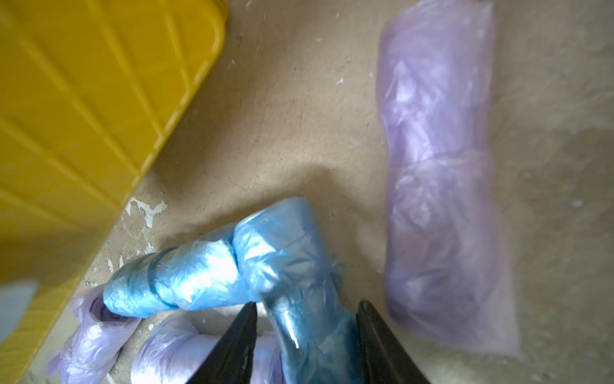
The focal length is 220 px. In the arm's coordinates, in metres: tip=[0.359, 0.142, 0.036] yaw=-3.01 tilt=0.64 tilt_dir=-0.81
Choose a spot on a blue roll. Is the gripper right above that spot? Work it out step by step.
Blue roll: pixel (299, 266)
Going straight down, the gripper lands at: (307, 314)
Error right in the picture ≈ -0.001 m
Error up in the picture ≈ 0.021 m
Picture right, in the arm's axes = (cos(yaw), sin(yaw)) = (cos(-3.01), sin(-3.01)) = (-0.991, -0.131)
Picture up, in the arm's axes = (-sin(yaw), cos(yaw)) = (0.131, -0.991)
Move = error right × picture right + error up × picture up = -0.001 × (-0.991, -0.131) + 0.021 × (0.131, -0.991) = (0.004, -0.021) m
Goal = tip + move = (0.359, 0.142) + (0.004, -0.021) = (0.363, 0.121) m
Distance to move = √(0.004² + (-0.021)²) = 0.021 m
Lined up (within 0.02 m)? 0.021 ≥ 0.02, so no
